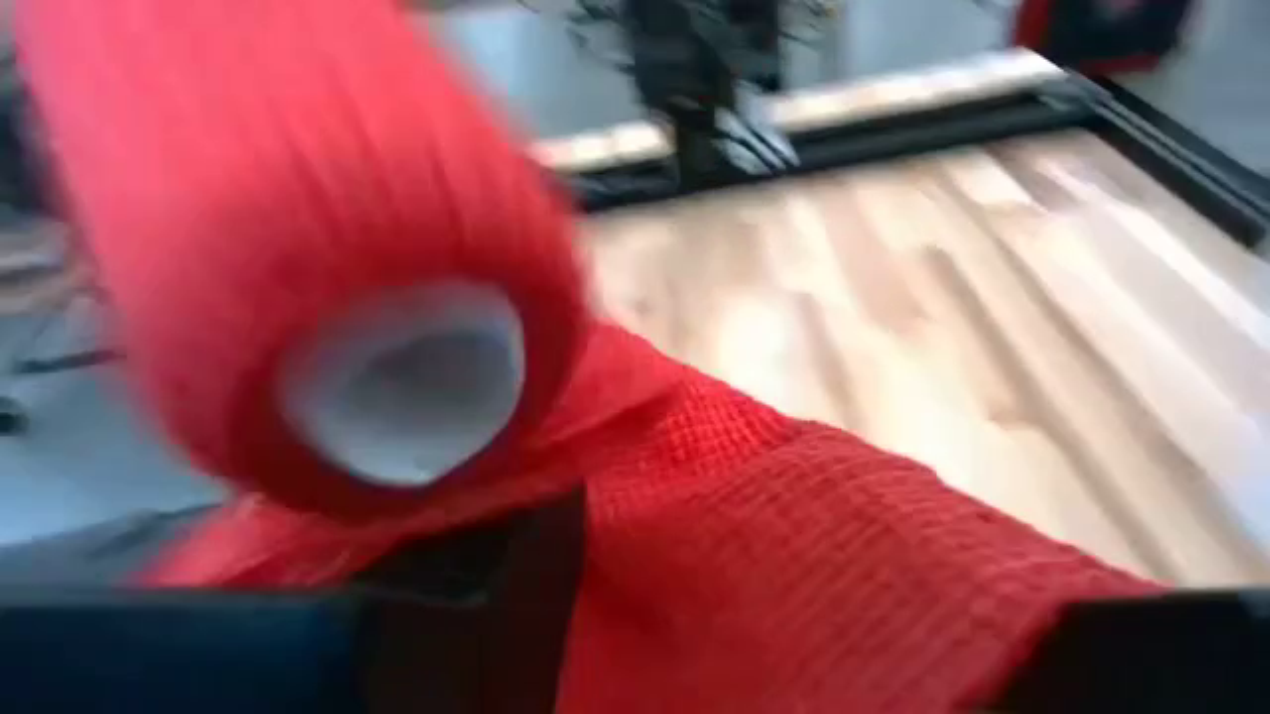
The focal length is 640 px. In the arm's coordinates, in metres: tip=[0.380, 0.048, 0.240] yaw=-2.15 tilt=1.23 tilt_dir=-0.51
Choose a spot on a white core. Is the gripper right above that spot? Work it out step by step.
White core: at (395, 377)
Going straight down, the gripper lands: below the picture
Error right in the picture ≈ -0.028 m
Error up in the picture ≈ -0.021 m (measured parallel to the ground, though from here the point appears above the landing spot)
Picture right, in the arm's axes = (cos(yaw), sin(yaw)) = (cos(-2.15), sin(-2.15)) = (-0.547, -0.837)
Picture up, in the arm's axes = (-sin(yaw), cos(yaw)) = (0.837, -0.547)
Move = error right · picture right + error up · picture up = -0.028 · (-0.547, -0.837) + (-0.021) · (0.837, -0.547) = (-0.002, 0.035) m
Goal = tip + move = (0.380, 0.048) + (-0.002, 0.035) = (0.378, 0.083) m
Distance to move = √((-0.002)² + 0.035²) = 0.035 m
Lined up (within 0.02 m)? 0.035 ≥ 0.02, so no
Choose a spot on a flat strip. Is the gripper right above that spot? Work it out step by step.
Flat strip: at (834, 536)
Going straight down, the gripper lands: below the picture
Error right in the picture ≈ 0.018 m
Error up in the picture ≈ -0.022 m (measured parallel to the ground, though from here the point appears above the landing spot)
Picture right, in the arm's axes = (cos(yaw), sin(yaw)) = (cos(-2.15), sin(-2.15)) = (-0.547, -0.837)
Picture up, in the arm's axes = (-sin(yaw), cos(yaw)) = (0.837, -0.547)
Move = error right · picture right + error up · picture up = 0.018 · (-0.547, -0.837) + (-0.022) · (0.837, -0.547) = (-0.028, -0.003) m
Goal = tip + move = (0.380, 0.048) + (-0.028, -0.003) = (0.352, 0.045) m
Distance to move = √((-0.028)² + (-0.003)²) = 0.028 m
Lined up (within 0.02 m)? 0.028 ≥ 0.02, so no
